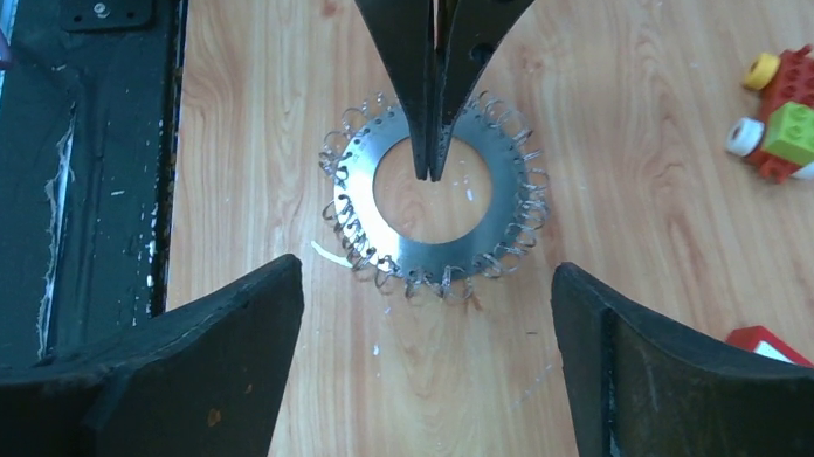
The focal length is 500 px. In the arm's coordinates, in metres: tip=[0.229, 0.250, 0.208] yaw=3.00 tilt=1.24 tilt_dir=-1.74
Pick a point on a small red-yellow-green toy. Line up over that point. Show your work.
Small red-yellow-green toy: at (790, 122)
Going straight down, the gripper lands at: (415, 341)
Error right in the image ≈ 0.252 m
Error up in the image ≈ 0.141 m
Image right, in the arm's axes = (cos(yaw), sin(yaw)) = (cos(3.00), sin(3.00)) = (-0.990, 0.141)
Image up, in the arm's axes = (-sin(yaw), cos(yaw)) = (-0.141, -0.990)
Move = error right · image right + error up · image up = 0.252 · (-0.990, 0.141) + 0.141 · (-0.141, -0.990) = (-0.269, -0.104) m
New position = tip + move = (0.229, 0.250) + (-0.269, -0.104) = (-0.040, 0.146) m
Distance to move = √((-0.269)² + (-0.104)²) = 0.288 m
Lined up before the move (within 0.02 m)? 0.288 ≥ 0.02, so no
